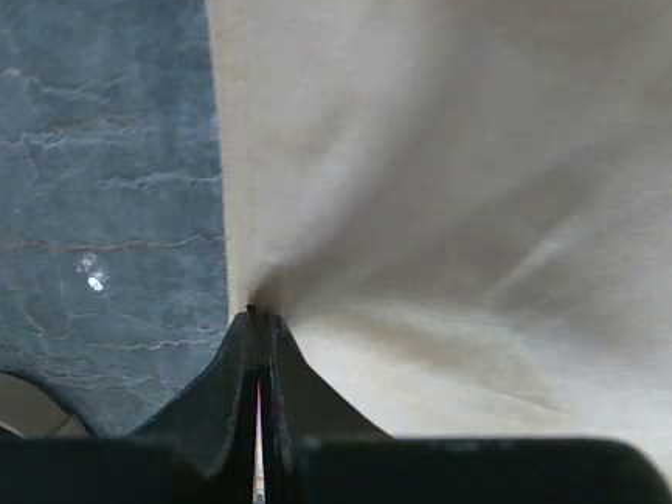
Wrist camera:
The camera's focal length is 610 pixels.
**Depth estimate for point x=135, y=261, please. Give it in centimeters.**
15.6 centimeters

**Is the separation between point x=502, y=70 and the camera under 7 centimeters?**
No

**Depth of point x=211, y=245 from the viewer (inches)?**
5.8 inches

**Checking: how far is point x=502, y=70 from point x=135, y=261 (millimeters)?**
101 millimeters

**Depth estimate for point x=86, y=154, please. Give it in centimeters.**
13.9 centimeters

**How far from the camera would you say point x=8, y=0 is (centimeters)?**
12.0 centimeters

